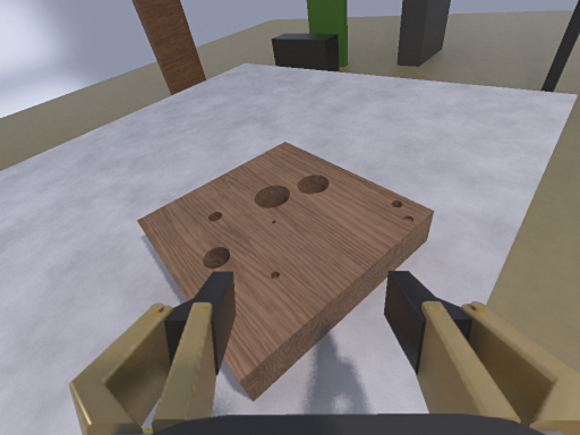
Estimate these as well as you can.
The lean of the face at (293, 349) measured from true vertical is 0 degrees.
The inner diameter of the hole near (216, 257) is 0.9 inches.
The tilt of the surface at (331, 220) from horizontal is 0 degrees.
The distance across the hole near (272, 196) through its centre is 1.5 inches.
